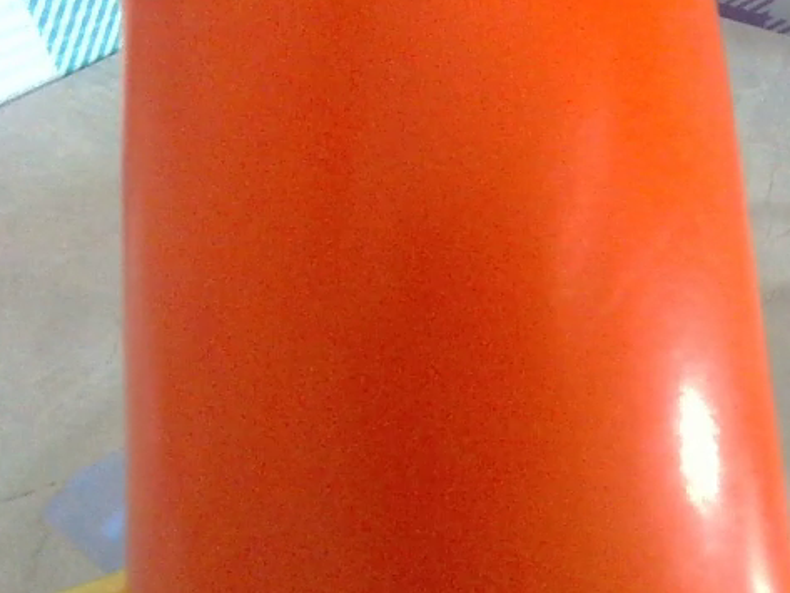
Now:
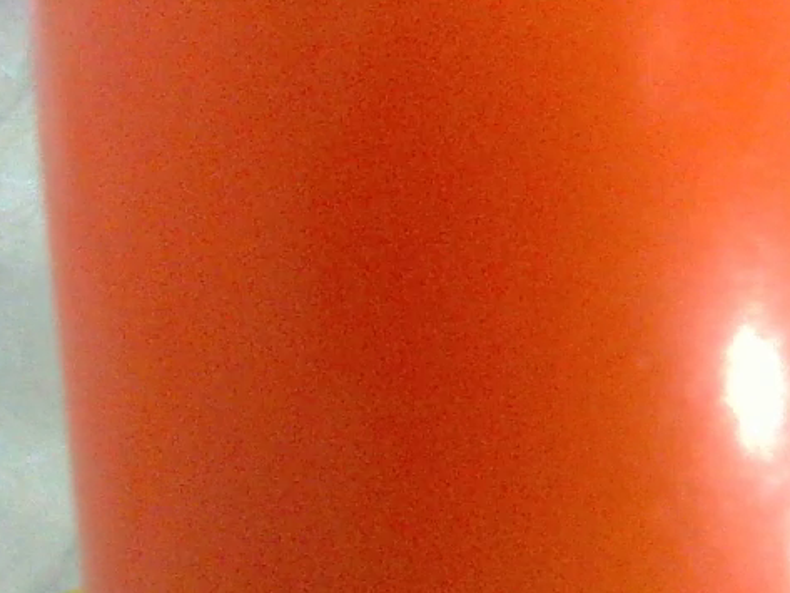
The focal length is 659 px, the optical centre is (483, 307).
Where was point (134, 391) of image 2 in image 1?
out of view
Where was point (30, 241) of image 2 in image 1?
out of view
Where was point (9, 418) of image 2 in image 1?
out of view
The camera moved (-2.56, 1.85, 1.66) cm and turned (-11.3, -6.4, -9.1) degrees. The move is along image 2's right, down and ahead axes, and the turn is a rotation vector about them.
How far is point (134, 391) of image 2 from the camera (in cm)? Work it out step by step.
Match in image 1: out of view, so can't triangulate
Estimated depth ≈ 5.2 cm
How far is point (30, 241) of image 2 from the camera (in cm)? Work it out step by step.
Match in image 1: out of view, so can't triangulate
Estimated depth ≈ 26.0 cm
